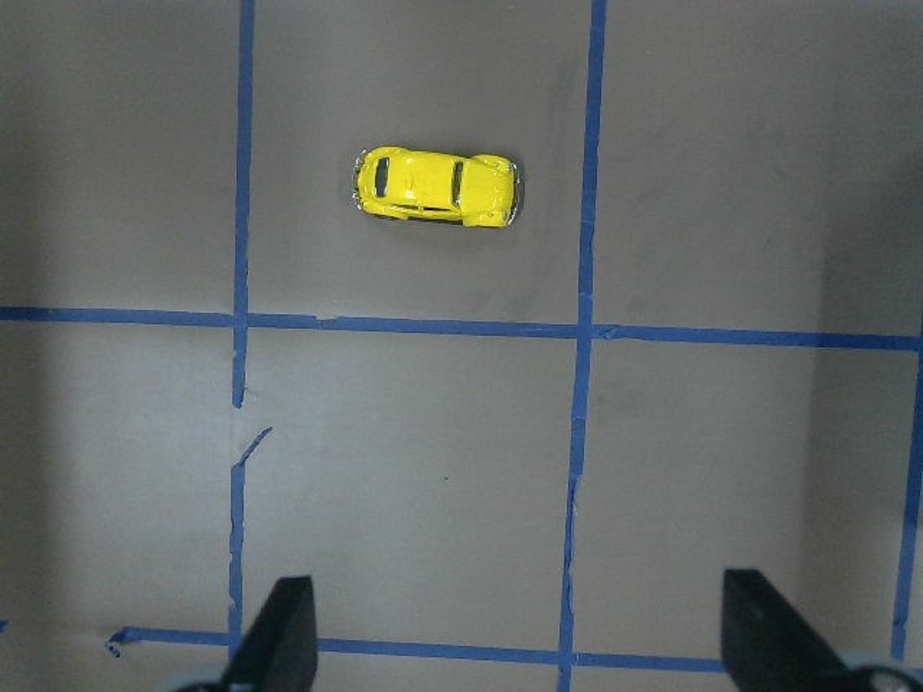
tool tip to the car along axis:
29cm
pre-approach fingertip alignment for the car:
left: 6cm, up: 14cm
